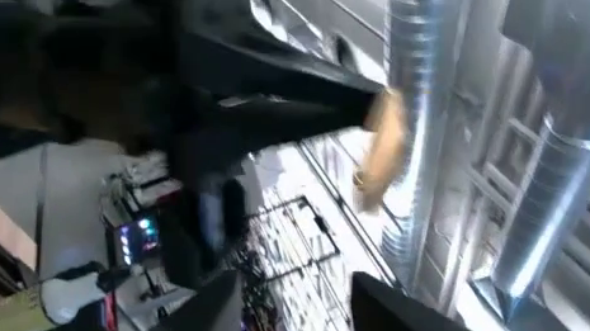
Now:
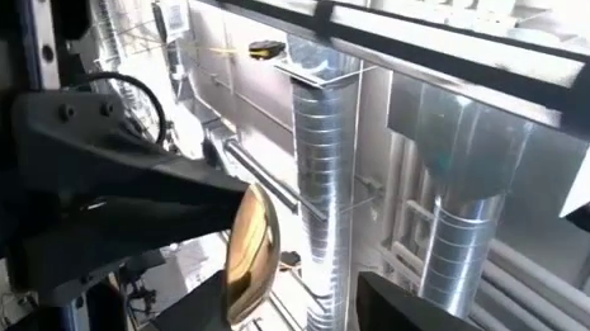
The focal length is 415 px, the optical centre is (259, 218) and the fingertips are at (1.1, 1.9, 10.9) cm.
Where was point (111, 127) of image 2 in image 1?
[246, 28]
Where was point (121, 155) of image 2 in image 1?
[263, 55]
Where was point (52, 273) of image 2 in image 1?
[195, 164]
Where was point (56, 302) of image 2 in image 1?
[198, 190]
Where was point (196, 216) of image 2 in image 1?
[328, 116]
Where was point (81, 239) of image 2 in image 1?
[224, 133]
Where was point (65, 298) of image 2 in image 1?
[204, 187]
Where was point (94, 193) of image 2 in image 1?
[233, 92]
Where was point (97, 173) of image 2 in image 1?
[247, 72]
